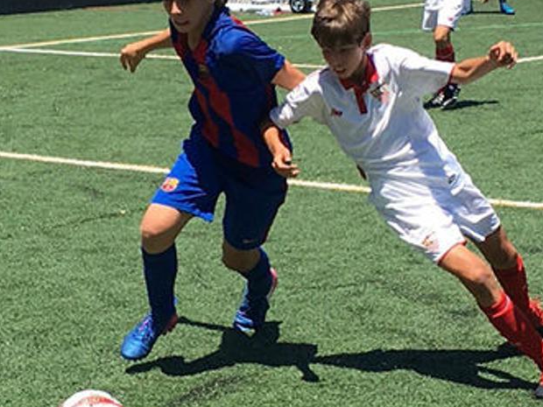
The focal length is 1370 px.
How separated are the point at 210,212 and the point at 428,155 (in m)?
0.83

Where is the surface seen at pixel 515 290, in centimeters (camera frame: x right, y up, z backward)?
(92, -33, -524)

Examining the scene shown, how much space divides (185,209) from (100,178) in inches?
137

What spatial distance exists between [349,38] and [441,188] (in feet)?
2.10

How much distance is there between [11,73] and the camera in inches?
530

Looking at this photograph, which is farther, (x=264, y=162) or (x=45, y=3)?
(x=45, y=3)

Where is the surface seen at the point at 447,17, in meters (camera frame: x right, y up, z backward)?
(1.46, 1.54, -11.37)

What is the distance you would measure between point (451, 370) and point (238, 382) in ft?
2.54

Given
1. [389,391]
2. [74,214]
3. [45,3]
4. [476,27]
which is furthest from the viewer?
[45,3]

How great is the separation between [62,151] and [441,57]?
3.52 meters

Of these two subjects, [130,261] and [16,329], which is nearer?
[16,329]

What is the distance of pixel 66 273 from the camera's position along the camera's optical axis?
626 cm

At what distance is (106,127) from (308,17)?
31.5 feet

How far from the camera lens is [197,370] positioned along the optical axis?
5.03 metres

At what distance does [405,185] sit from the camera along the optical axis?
4.76 metres

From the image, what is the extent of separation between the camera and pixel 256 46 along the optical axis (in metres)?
4.89

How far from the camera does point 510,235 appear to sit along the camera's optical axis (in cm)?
688

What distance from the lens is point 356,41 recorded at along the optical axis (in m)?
4.60

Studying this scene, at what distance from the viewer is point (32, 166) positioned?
28.9 feet

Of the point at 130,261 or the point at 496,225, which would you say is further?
the point at 130,261

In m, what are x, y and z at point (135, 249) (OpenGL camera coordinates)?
(-0.67, -0.23, -6.74)

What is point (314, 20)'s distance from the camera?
4679 mm

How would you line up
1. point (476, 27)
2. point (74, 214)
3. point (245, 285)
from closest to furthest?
point (245, 285), point (74, 214), point (476, 27)
